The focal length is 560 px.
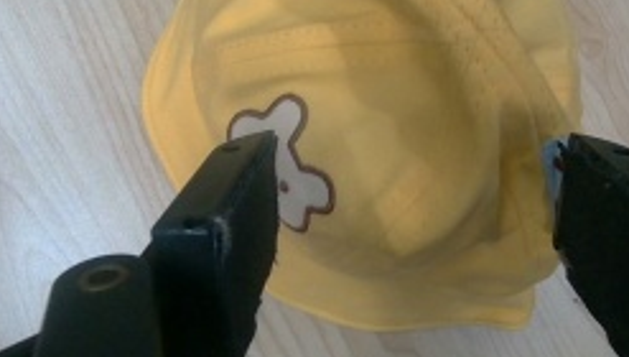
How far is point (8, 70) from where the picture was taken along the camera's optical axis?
9.53 inches

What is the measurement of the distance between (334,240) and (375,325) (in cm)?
9.8

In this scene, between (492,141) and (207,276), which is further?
(492,141)

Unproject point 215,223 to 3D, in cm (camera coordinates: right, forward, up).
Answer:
(-1.3, 7.3, -0.6)

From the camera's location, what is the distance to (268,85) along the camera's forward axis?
0.572 feet

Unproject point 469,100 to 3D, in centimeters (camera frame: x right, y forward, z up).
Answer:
(3.8, 13.3, 1.9)

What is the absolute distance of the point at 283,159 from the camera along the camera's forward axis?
17.3 centimetres

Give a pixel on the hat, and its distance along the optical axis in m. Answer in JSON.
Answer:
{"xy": [373, 85], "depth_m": 0.161}

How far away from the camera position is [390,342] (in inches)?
10.41

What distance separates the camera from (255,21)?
18.0 centimetres

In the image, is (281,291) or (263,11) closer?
(263,11)

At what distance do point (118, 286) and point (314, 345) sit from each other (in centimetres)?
20.3

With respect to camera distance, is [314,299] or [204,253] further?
[314,299]

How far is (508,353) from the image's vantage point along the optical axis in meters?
0.272

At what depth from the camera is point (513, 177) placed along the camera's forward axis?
0.500 feet

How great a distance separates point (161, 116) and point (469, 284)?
0.142 meters

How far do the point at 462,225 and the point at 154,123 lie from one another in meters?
0.144

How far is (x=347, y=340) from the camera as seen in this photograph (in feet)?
0.858
